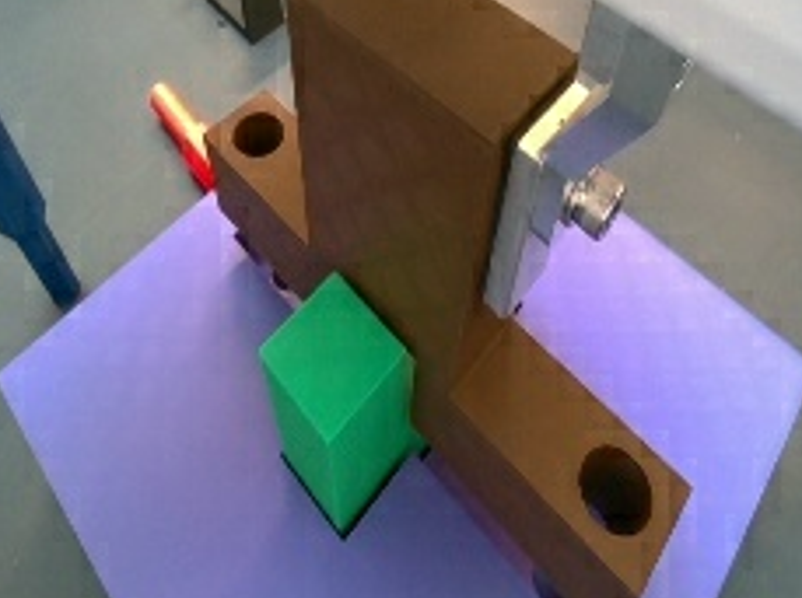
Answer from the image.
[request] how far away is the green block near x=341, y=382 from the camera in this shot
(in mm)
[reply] 152 mm.
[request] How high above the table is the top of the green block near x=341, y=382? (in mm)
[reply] 107 mm.
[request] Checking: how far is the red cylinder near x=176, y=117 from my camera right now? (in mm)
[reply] 331 mm.
